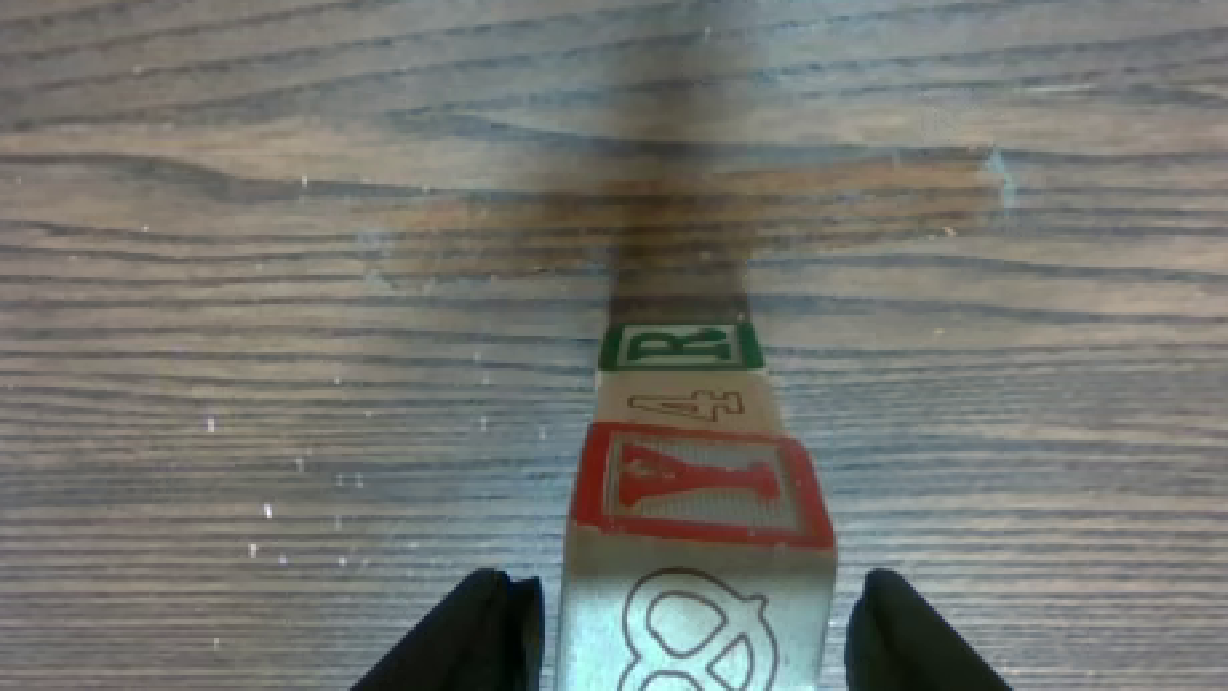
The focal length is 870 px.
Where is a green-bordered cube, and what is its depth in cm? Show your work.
Position in the image: (676, 348)
Edges: (604, 346), (756, 346)
Span in pixels = 756 - 604 = 152 px
Actual span ≈ 2.8 cm
Distance = focal length · actual span / span in pixels = 870 · 2.8 / 152 = 16.0 cm
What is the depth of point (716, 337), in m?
0.168
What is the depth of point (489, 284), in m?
0.178
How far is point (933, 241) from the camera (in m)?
0.175
